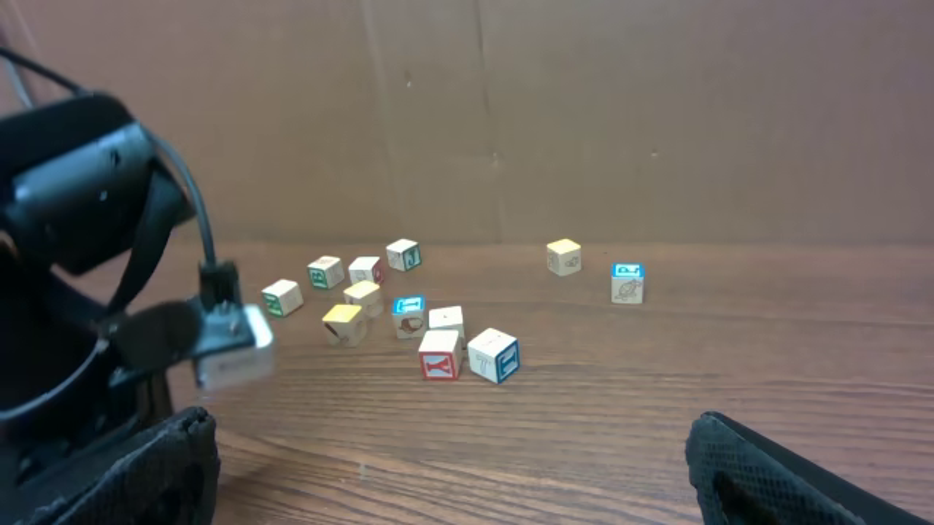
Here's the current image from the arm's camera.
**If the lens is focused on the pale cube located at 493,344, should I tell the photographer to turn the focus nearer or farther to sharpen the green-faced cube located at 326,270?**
farther

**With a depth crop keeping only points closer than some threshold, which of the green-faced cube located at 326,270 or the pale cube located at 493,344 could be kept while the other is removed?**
the pale cube

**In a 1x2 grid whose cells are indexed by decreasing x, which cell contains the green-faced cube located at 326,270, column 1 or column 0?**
column 1

